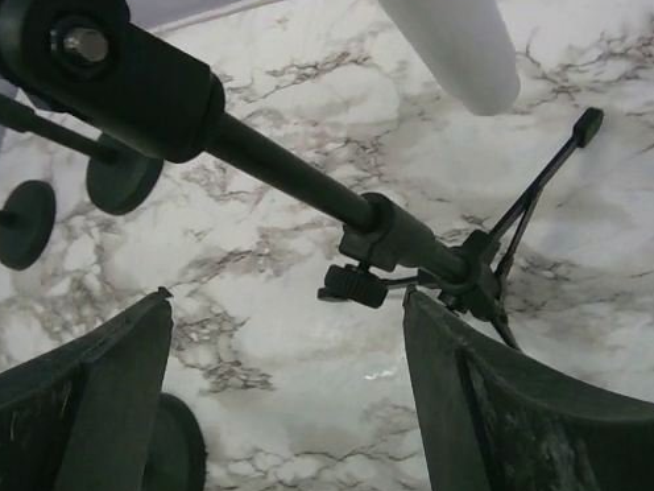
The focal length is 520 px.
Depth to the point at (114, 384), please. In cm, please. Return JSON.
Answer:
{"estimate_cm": 10}
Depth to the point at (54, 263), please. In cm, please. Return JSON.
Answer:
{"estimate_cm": 56}
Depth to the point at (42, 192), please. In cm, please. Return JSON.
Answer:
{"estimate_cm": 59}
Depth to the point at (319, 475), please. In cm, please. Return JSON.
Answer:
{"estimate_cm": 33}
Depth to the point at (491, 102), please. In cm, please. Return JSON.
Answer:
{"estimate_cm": 21}
